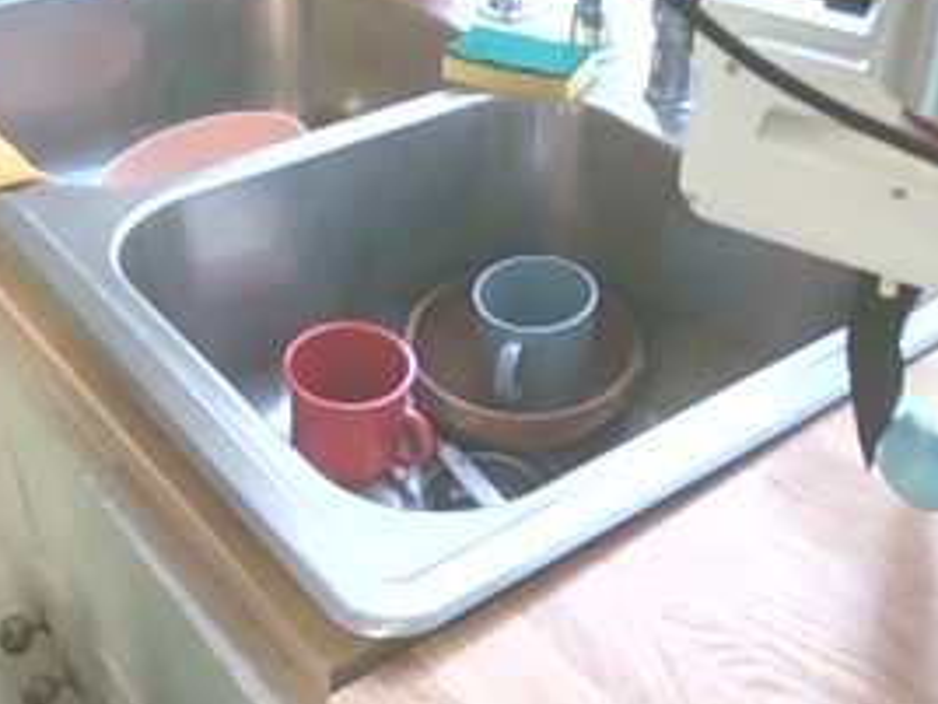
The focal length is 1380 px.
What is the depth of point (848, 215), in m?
0.46
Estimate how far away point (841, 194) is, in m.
0.45
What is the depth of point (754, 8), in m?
0.44
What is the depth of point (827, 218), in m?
0.46
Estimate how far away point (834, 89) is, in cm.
43.2
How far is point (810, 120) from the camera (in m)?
0.45
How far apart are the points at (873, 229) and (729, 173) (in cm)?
5.2
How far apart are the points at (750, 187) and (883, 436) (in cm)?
11.4
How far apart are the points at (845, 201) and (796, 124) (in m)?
0.03
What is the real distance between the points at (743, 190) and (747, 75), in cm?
4.5
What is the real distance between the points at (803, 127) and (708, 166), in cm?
3.9
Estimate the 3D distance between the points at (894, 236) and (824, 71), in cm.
6.1
